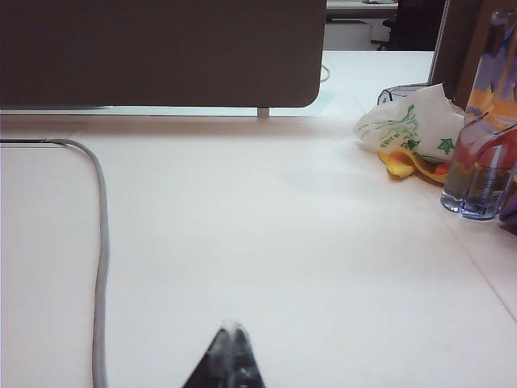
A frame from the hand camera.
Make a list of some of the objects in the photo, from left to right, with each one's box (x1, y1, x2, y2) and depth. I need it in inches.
dark desk divider panel: [0, 0, 326, 108]; 24.8 in
gray cable: [0, 139, 110, 388]; 10.7 in
white plastic bag: [354, 84, 464, 162]; 18.5 in
black office chair: [372, 0, 446, 51]; 108.4 in
clear glass: [440, 116, 496, 213]; 14.9 in
clear glass: [460, 142, 517, 220]; 15.4 in

